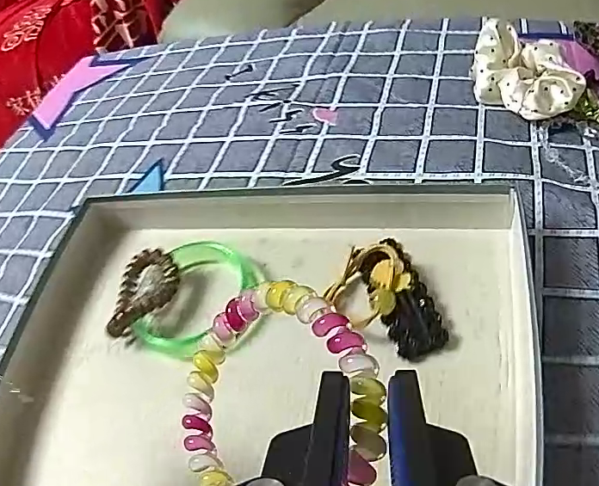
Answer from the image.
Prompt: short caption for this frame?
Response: Gripper over hair ties in a shallow box

Prompt: How far away does the point at x=106, y=202 sit from the point where this was shot?
Response: 35.9 centimetres

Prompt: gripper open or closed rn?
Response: Partly open, coil strand between the jaws

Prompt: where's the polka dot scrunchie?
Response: It's on the grey checked fabric, outside the box, beyond its far right corner.

